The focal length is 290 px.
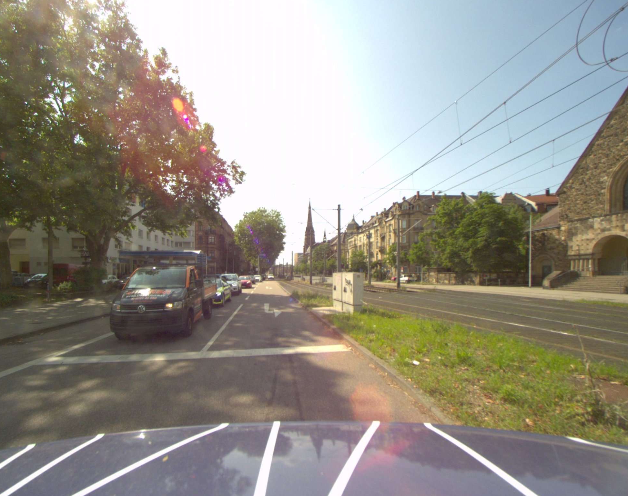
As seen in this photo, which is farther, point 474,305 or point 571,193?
point 571,193

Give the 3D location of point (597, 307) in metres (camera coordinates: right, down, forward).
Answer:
(12.18, 2.70, 14.37)

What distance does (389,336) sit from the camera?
670cm

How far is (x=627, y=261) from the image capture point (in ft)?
102

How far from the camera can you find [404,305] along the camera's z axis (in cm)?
1444

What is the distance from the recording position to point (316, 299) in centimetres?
1674

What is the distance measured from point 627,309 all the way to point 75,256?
5136 centimetres

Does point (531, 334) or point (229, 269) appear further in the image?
point (229, 269)

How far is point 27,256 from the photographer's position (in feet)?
121

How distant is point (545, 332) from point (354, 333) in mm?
5089

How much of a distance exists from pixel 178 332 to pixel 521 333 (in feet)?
28.7

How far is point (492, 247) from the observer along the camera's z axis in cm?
3940

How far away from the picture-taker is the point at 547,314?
1205 centimetres

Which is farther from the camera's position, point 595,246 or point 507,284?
point 507,284

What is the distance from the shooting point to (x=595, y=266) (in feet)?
102

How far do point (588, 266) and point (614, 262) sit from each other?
276cm

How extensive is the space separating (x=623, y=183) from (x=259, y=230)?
63.2m

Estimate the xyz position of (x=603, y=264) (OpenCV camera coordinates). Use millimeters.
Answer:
(27607, 1890, 32439)

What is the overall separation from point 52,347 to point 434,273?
51.0 m

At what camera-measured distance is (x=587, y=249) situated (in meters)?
31.2

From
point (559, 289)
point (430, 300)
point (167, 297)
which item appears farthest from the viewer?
point (559, 289)

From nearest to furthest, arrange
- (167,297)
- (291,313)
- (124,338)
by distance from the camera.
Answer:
(124,338)
(167,297)
(291,313)

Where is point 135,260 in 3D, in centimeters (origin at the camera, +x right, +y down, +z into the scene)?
(-3040, 204, 4604)
